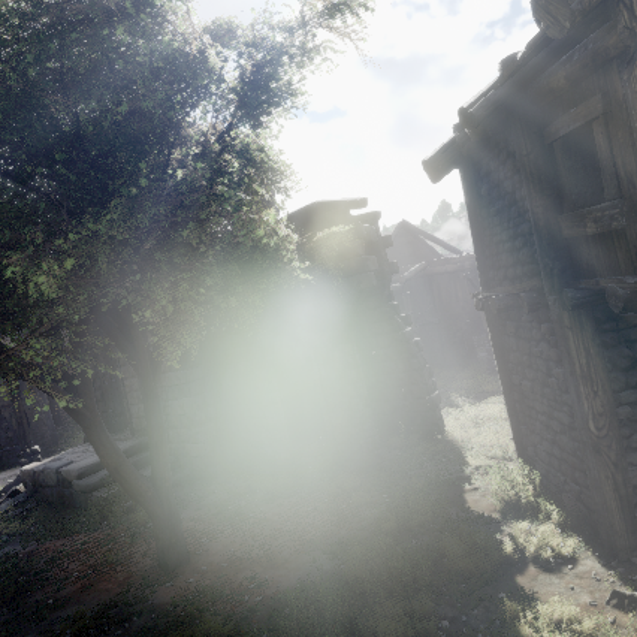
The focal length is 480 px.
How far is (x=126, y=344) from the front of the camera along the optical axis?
881 centimetres

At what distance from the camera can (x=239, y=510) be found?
36.8ft

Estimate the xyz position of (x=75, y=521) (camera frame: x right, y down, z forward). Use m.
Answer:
(-5.86, 4.81, 12.24)

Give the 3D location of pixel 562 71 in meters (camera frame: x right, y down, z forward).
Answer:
(2.99, -3.03, 5.51)

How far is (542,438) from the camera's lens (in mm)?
8491

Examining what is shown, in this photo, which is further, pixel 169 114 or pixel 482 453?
pixel 482 453

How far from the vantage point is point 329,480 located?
38.8 ft

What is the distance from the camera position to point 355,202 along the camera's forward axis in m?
11.2

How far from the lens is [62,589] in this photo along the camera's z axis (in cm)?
882

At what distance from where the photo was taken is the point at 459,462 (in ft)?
38.6

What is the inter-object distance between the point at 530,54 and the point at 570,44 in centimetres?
138

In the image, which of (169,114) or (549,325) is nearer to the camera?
(169,114)

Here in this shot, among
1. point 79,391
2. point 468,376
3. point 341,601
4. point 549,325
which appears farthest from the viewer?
point 468,376

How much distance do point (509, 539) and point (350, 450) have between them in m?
5.11

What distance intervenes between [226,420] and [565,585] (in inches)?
406

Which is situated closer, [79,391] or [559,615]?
[559,615]

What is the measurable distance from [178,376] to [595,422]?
1073cm

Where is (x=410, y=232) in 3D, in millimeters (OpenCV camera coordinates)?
(6463, -6134, 33007)

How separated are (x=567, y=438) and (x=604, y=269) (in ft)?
9.74

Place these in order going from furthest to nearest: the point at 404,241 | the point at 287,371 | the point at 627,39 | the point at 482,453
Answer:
1. the point at 404,241
2. the point at 287,371
3. the point at 482,453
4. the point at 627,39

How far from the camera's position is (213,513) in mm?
11151

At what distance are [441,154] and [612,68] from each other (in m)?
4.22

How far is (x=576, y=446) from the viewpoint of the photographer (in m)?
7.35
